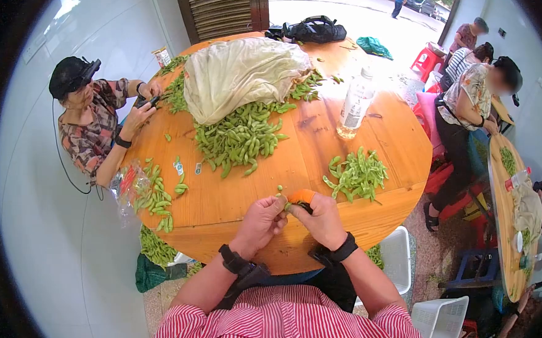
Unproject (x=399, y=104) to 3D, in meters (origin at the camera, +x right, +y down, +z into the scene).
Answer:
(0.469, -0.242, 0.549)

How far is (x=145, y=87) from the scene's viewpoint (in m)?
0.557

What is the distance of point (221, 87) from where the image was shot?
46.5 centimetres

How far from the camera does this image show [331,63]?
675mm

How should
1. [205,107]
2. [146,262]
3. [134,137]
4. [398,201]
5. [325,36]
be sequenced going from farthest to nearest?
[146,262] → [325,36] → [134,137] → [205,107] → [398,201]

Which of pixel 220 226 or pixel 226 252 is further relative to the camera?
pixel 220 226

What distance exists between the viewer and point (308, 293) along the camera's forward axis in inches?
14.80

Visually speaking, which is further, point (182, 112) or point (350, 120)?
point (182, 112)

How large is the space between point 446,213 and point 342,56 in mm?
1305

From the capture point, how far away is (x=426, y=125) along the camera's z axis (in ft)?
3.013

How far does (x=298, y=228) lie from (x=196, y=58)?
0.599m

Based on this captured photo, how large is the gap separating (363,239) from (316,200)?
0.186 meters

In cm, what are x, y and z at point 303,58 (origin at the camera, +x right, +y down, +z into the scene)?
(10.5, -37.9, 55.7)

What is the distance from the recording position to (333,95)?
582mm

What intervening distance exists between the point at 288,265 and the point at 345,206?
0.186 metres

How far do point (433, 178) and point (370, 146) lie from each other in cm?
100.9

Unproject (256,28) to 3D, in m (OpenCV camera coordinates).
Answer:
(-0.202, -1.653, 1.762)

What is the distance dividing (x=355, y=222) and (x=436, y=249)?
4.227 ft

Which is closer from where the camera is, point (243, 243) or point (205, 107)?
point (243, 243)

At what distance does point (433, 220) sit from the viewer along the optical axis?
38.29 inches

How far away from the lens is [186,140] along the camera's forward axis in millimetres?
522

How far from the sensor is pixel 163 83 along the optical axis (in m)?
0.710

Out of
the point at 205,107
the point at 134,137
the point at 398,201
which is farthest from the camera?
the point at 134,137
